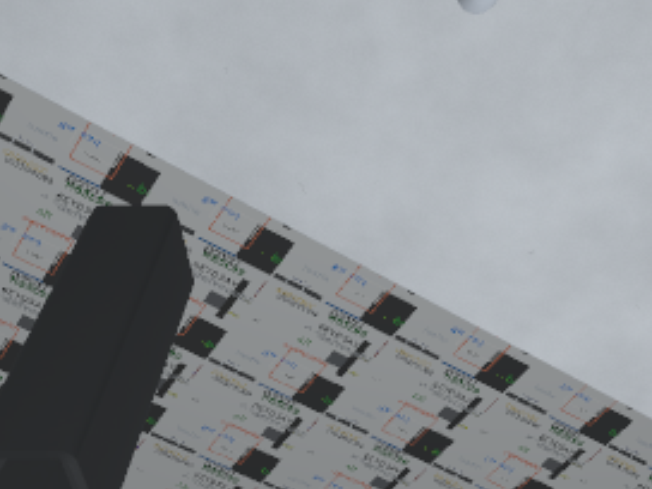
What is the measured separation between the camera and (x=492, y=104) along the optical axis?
0.399 metres

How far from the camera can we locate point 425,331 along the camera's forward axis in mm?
1378

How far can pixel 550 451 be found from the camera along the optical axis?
1492mm

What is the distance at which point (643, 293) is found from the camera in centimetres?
44.8

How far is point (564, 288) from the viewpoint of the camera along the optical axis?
45.2cm

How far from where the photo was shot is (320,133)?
0.419 meters

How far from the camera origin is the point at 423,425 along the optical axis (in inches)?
58.59

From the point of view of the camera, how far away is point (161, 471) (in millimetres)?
1612

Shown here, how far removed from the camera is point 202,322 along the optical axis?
1416 mm
